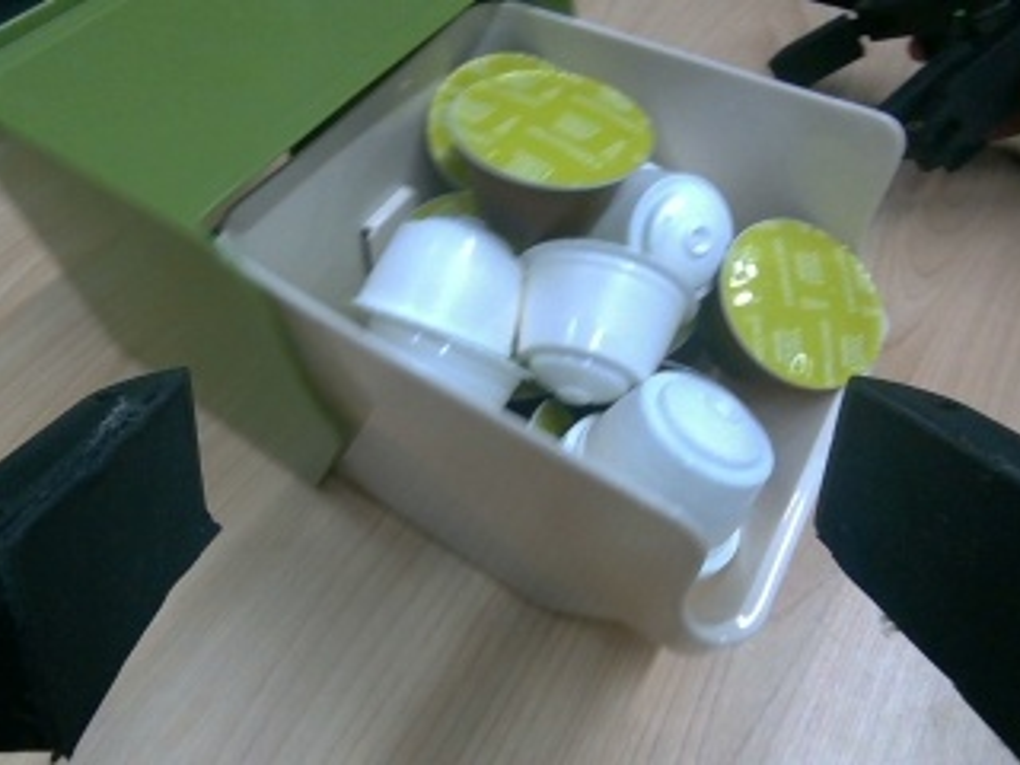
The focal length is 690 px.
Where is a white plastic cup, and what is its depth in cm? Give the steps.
Pixel: (604, 304)
Edges: (597, 402), (609, 243)
Size in pixels = √((609 − 597)² + (402 − 243)²) = 159 px
Physical size ≈ 4.2 cm
Depth = focal length × physical size ÷ size in pixels = 690 × 4.2 ÷ 159 = 18.2 cm
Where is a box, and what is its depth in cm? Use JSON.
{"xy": [240, 285], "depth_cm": 15.3}
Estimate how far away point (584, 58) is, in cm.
21.3
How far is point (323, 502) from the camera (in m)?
0.25
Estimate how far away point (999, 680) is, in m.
0.07
